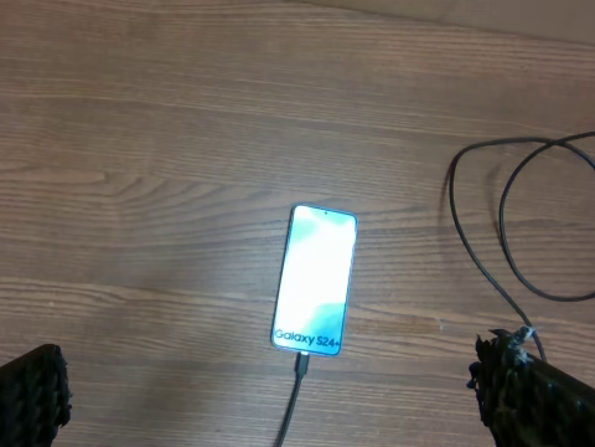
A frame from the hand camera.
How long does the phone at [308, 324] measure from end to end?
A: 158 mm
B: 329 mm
A
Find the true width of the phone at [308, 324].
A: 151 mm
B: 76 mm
B
